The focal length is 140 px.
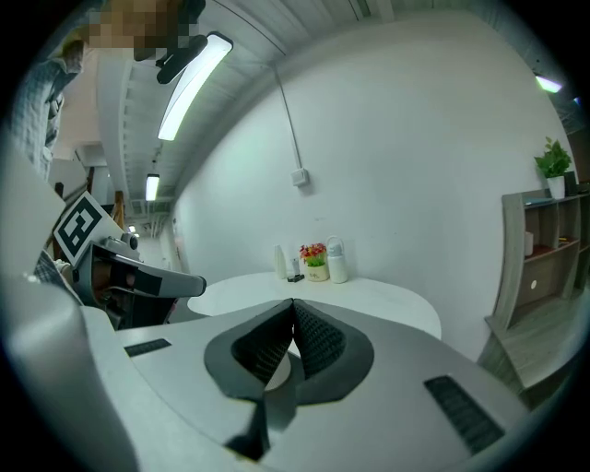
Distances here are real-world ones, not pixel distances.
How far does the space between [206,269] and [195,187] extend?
124.7 cm

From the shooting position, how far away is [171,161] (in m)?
1.79

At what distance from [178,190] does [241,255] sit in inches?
102.41

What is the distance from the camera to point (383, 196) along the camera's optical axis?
58.0 cm

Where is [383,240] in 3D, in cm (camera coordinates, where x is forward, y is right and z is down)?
(60.3, 43.3, 3.4)

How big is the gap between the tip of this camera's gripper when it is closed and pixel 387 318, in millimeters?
379

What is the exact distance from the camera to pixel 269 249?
103.4 cm

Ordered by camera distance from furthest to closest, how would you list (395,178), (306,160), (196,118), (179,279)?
(196,118) → (306,160) → (395,178) → (179,279)

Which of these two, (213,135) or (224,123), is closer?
(224,123)

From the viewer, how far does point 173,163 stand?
6.104ft

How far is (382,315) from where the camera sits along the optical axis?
324 mm

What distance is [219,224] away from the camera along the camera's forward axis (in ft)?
4.70

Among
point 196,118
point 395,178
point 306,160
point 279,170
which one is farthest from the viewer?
point 196,118

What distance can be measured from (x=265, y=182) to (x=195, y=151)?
1.79 metres

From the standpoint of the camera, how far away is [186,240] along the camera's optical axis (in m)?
2.33

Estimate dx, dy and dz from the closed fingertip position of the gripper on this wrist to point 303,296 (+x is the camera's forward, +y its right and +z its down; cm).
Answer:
(45.2, 4.8, 21.5)

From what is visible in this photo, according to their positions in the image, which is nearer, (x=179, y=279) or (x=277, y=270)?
(x=179, y=279)

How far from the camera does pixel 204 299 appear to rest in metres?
0.65

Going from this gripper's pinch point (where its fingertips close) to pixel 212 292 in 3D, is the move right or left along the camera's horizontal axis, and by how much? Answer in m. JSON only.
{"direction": "left", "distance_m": 0.492}

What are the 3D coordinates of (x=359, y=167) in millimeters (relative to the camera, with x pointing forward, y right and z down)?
(621, 325, -330)

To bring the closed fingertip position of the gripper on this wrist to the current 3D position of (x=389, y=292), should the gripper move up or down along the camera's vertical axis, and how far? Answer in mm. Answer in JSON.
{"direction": "down", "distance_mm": 163}

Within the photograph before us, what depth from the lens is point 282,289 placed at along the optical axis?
0.66m

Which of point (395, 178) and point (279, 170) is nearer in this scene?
point (395, 178)

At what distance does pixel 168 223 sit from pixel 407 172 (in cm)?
524.9

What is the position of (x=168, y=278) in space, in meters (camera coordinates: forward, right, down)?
(0.114, -0.134, 0.049)

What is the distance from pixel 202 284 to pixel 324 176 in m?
0.75

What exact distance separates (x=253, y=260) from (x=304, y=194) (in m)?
0.71
